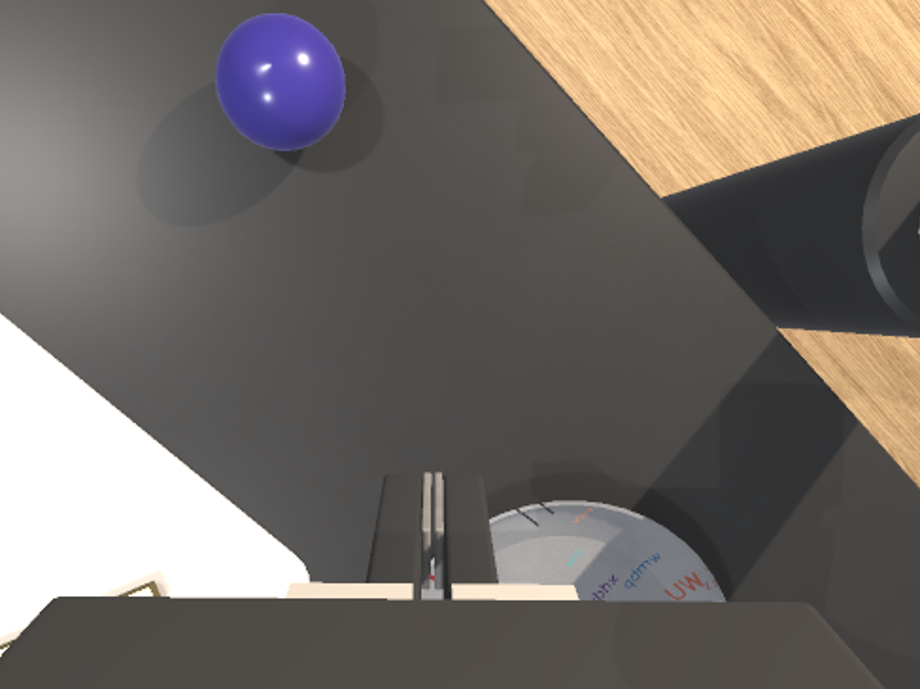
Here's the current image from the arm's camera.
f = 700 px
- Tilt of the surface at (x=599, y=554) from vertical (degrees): 90
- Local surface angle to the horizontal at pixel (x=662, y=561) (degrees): 27
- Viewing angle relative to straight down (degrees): 9
